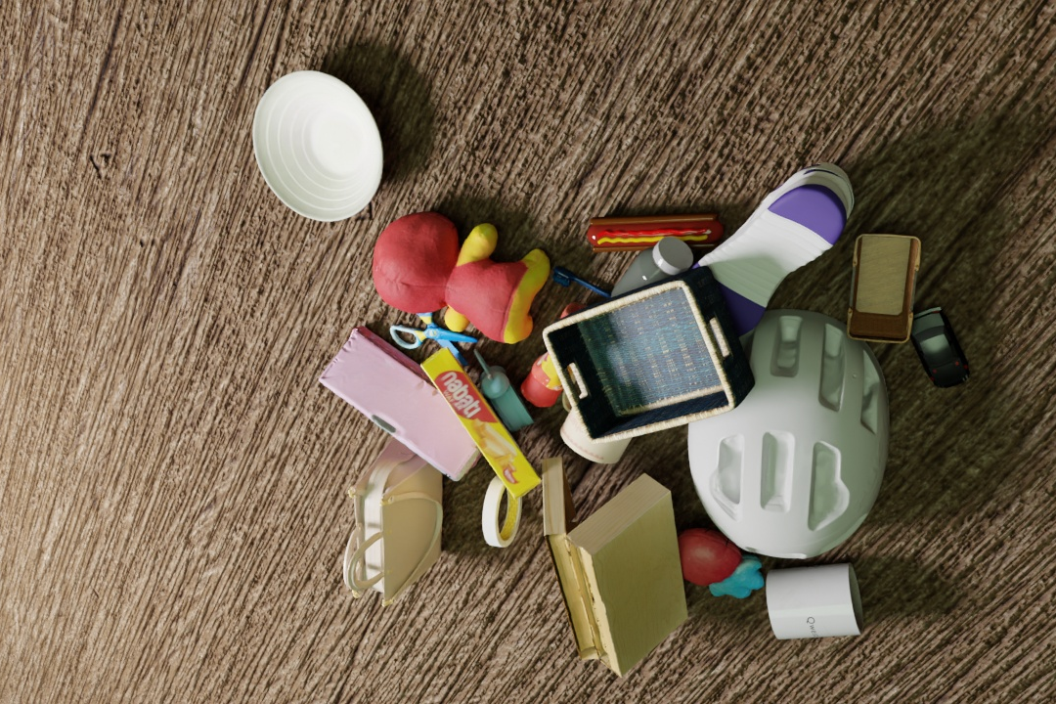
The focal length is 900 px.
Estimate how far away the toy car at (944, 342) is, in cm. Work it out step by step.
Edge pixels: (921, 311), (955, 385)
True size ≈ 8.7 cm
Size in pixels = √((955 − 921)² + (385 − 311)²) = 81 px
Distance = focal length × true size ÷ size in pixels = 900 × 8.7 ÷ 81 = 96.7 cm
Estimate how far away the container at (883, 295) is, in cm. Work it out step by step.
Edge pixels: (890, 234), (879, 342)
True size ≈ 11.3 cm
Size in pixels = √((890 − 879)² + (342 − 234)²) = 109 px
Distance = focal length × true size ÷ size in pixels = 900 × 11.3 ÷ 109 = 93.3 cm
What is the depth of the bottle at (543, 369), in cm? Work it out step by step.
Edge pixels: (585, 305), (530, 403)
True size ≈ 13.6 cm
Size in pixels = √((585 − 530)² + (403 − 305)²) = 112 px
Distance = focal length × true size ÷ size in pixels = 900 × 13.6 ÷ 112 = 109.3 cm
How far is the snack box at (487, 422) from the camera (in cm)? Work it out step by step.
Edge pixels: (433, 353), (528, 491)
True size ≈ 20.7 cm
Size in pixels = √((528 − 433)² + (491 − 353)²) = 168 px
Distance = focal length × true size ÷ size in pixels = 900 × 20.7 ÷ 168 = 110.9 cm
